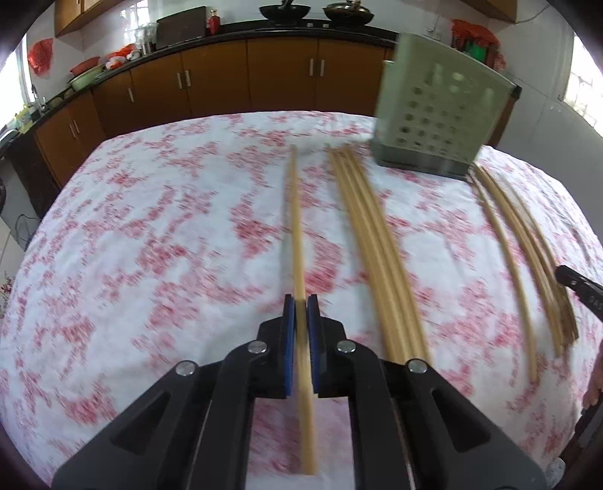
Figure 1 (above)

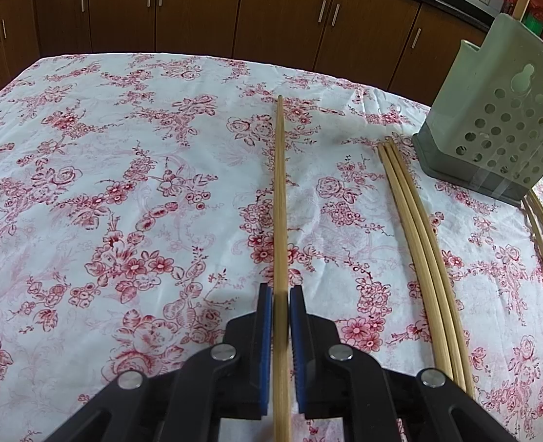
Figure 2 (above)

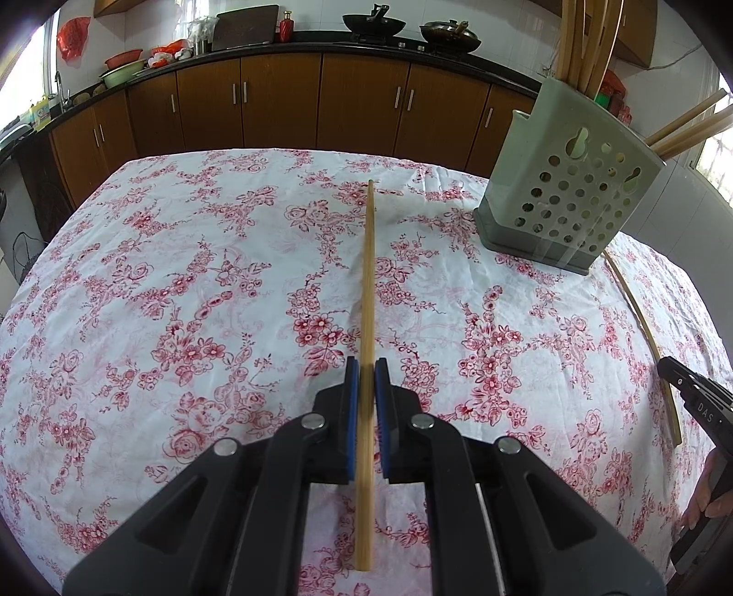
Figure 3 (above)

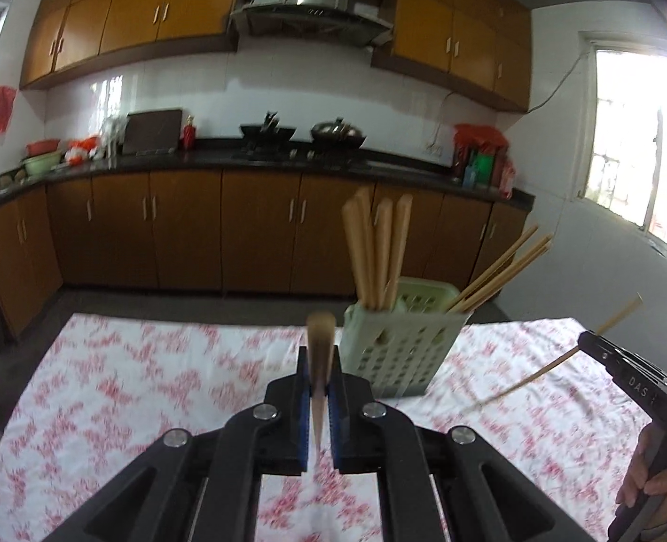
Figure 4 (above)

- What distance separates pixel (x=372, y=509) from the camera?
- 20 centimeters.
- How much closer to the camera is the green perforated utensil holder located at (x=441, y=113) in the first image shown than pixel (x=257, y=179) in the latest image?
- 109 centimeters.
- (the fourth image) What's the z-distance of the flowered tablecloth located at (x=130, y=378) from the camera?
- 28 centimeters.
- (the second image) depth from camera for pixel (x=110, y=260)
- 12 centimeters.
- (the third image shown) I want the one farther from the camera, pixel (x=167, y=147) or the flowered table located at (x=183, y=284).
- Pixel (x=167, y=147).
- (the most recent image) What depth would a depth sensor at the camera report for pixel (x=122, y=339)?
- 33 centimeters.
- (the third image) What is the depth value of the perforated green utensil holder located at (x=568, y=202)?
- 16 centimeters.
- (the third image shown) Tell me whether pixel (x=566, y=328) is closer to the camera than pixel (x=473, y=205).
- Yes.
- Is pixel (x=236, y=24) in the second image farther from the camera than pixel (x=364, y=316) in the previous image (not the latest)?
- Yes.
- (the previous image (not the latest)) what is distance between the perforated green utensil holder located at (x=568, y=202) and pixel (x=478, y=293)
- 10 centimeters.
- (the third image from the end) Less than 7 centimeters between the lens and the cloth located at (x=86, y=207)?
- No.
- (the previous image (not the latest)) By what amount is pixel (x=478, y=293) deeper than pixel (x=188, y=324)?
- 4 centimeters.
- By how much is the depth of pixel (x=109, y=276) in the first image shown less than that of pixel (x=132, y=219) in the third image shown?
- 5 centimeters.
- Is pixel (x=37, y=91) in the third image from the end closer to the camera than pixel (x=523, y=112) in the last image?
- Yes.
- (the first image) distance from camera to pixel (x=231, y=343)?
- 11 centimeters.
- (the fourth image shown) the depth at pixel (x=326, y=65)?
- 150 centimeters.
